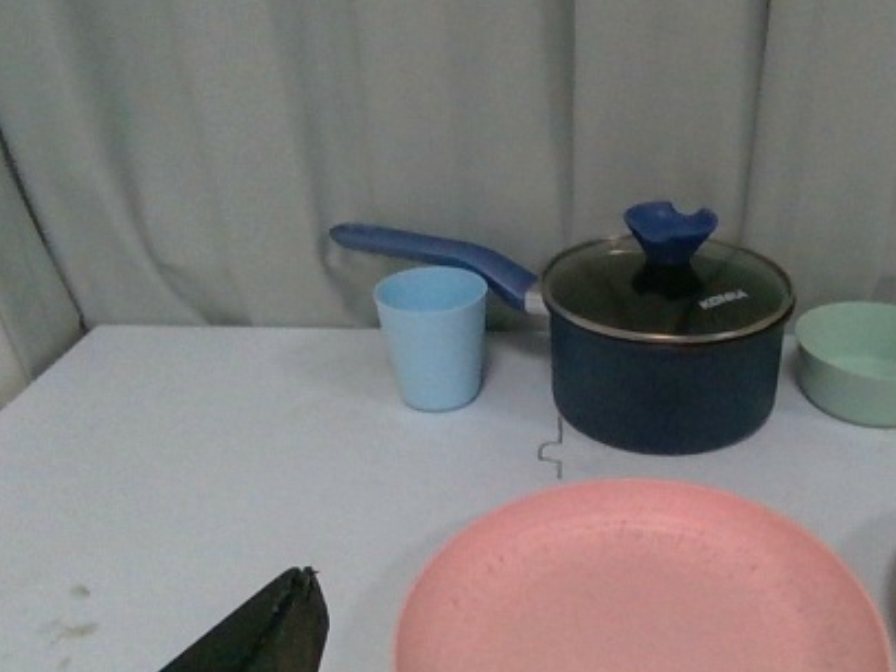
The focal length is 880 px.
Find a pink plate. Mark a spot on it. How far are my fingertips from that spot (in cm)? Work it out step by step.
Where the fingertips would meet: pixel (658, 577), depth: about 10.2 cm
Pink plate: pixel (642, 666), depth: about 42.6 cm
Ahead = object depth - fingertip depth = 42.6 - 10.2 = 32.4 cm
Right of the fingertips: about 2.1 cm
Down from the fingertips: about 11.2 cm
Straight-line distance = sqrt(ahead^2 + right^2 + down^2) = sqrt(32.4^2 + 2.1^2 + 11.2^2) = 34.3 cm
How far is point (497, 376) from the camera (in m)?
0.667
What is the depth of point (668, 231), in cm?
56.1
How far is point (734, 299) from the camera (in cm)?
55.8
